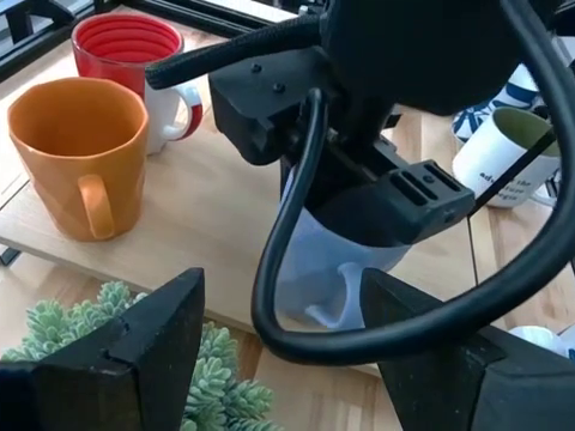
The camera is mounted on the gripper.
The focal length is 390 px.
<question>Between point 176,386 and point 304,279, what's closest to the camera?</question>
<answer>point 176,386</answer>
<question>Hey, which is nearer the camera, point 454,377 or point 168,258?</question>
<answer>point 454,377</answer>
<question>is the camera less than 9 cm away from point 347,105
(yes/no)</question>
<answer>no</answer>
